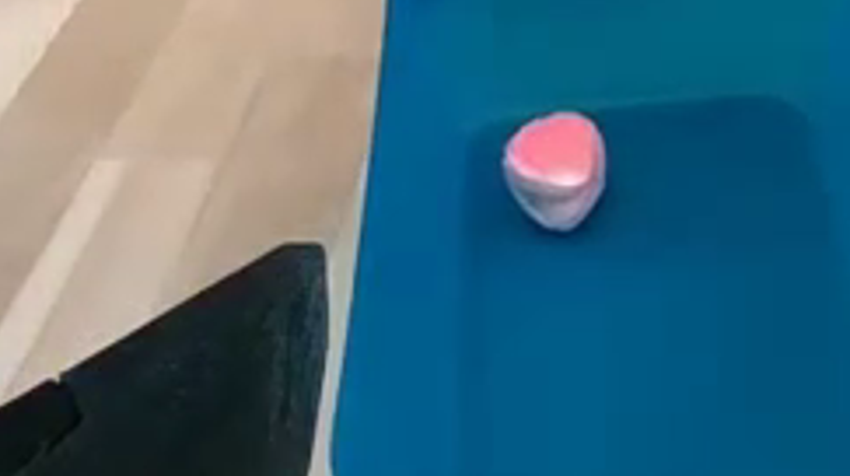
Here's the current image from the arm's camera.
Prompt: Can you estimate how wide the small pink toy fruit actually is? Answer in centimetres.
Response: 2.7 centimetres.

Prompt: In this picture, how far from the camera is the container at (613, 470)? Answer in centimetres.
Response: 26.5 centimetres.

